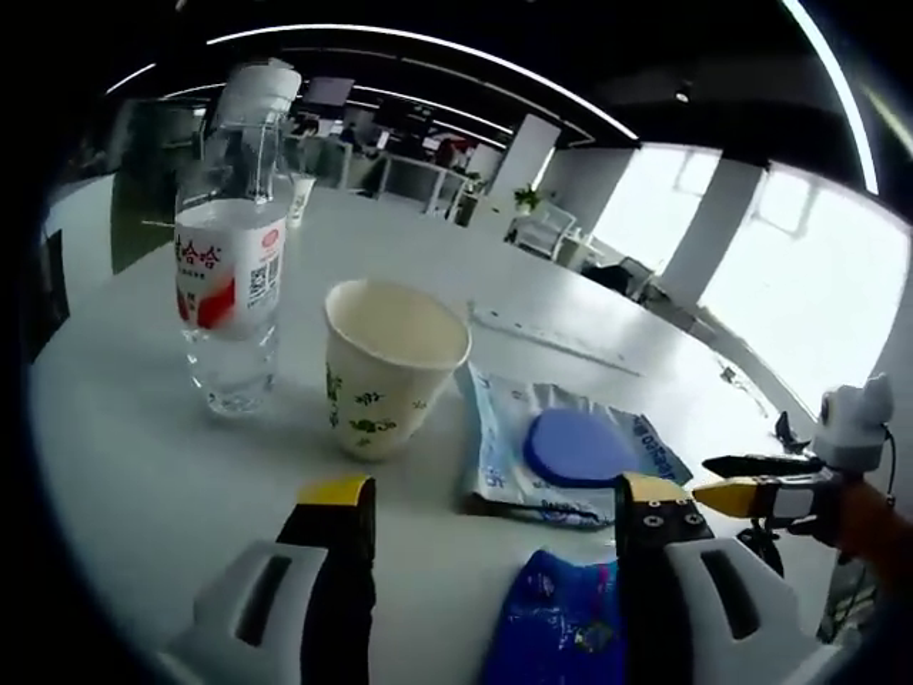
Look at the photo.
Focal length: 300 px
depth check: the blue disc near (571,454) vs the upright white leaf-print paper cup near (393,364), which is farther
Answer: the blue disc
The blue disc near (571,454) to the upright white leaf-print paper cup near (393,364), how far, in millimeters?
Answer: roughly 155 millimeters
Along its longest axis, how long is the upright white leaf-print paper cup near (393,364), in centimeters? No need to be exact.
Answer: roughly 9 centimeters
